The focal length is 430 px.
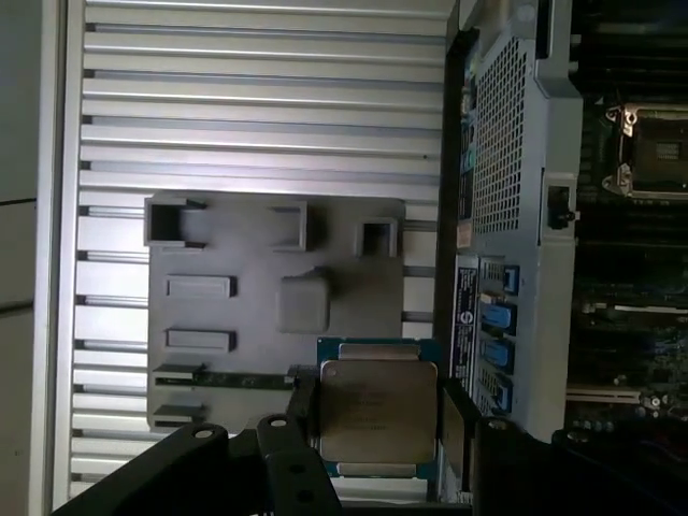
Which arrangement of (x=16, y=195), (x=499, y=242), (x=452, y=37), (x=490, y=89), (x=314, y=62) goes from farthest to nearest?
(x=16, y=195) → (x=314, y=62) → (x=452, y=37) → (x=490, y=89) → (x=499, y=242)

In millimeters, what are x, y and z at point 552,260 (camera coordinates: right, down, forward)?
(95, -1, 194)

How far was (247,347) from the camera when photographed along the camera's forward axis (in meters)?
0.37

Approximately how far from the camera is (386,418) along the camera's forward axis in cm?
15.5

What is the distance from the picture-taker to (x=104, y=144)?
37.0 centimetres

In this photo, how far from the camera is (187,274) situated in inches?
14.17

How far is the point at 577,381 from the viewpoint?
1.125ft

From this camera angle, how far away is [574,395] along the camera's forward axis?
33.5 cm

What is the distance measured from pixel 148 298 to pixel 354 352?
271mm

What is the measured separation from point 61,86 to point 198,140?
0.440 ft

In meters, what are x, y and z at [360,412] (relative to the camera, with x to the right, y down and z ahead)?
(0.006, 0.055, 0.155)

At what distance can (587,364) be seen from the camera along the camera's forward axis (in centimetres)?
34.4

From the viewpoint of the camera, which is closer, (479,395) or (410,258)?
(479,395)

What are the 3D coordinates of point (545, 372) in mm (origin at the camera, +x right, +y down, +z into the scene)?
(93, 51, 195)

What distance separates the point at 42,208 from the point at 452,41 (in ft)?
1.23

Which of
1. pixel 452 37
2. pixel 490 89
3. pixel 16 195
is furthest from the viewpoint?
pixel 16 195

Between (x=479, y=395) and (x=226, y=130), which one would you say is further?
(x=226, y=130)

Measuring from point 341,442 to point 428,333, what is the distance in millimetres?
226

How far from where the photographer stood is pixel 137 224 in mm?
372

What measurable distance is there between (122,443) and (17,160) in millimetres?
1207

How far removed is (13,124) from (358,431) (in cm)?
150.0

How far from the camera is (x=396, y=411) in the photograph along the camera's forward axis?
0.508 feet
